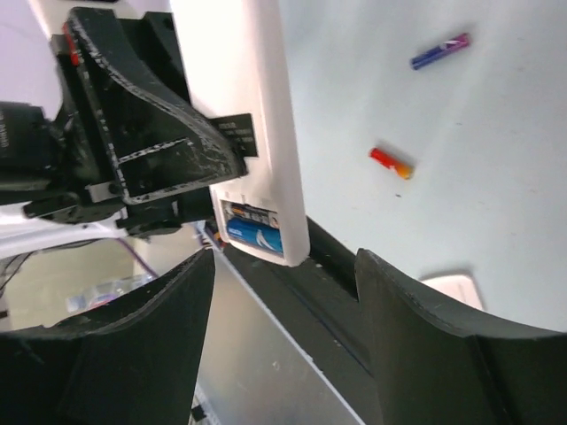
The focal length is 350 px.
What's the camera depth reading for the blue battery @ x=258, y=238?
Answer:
About 0.153 m.
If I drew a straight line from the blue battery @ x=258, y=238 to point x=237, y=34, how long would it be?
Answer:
About 0.081 m.
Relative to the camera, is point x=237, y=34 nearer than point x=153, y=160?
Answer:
Yes.
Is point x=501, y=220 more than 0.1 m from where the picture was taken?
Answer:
Yes.
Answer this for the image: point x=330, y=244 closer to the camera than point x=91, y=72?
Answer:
No.
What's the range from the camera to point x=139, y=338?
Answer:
About 0.074 m.
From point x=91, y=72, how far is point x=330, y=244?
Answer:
About 0.296 m.
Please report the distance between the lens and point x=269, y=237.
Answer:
About 0.147 m.
